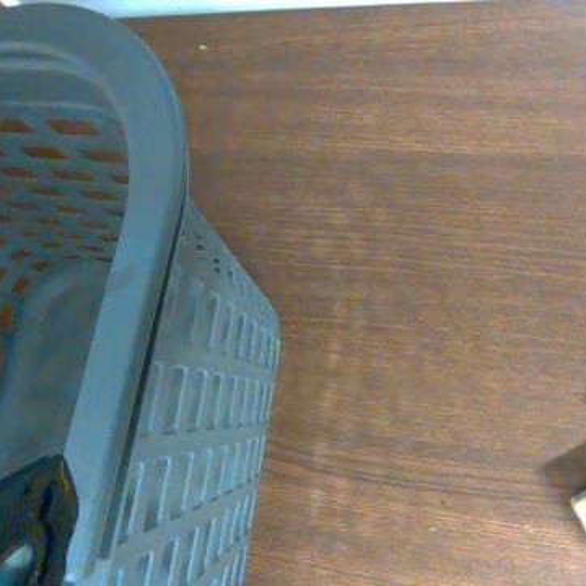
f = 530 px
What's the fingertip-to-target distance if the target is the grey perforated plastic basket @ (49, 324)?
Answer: ~43.4 centimeters
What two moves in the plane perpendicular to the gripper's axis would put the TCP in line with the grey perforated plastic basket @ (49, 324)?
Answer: 24.9 centimeters left / 15.0 centimeters down
